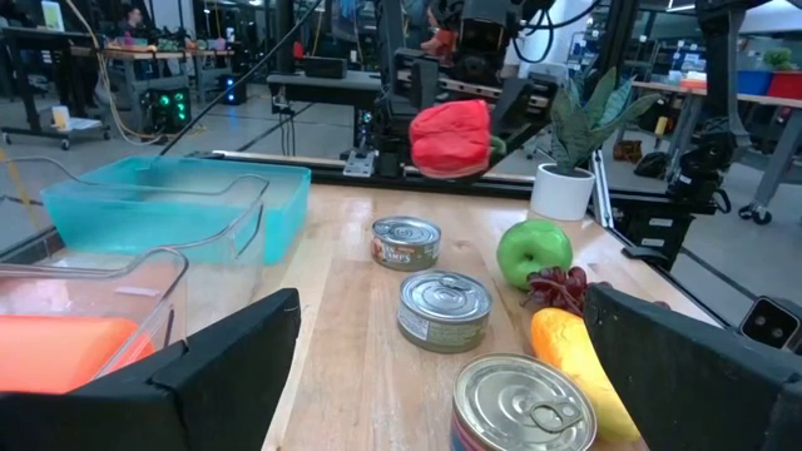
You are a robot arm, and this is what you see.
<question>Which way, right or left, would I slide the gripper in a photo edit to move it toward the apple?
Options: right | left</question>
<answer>right</answer>
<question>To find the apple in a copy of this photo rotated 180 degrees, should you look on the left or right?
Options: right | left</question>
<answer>left</answer>
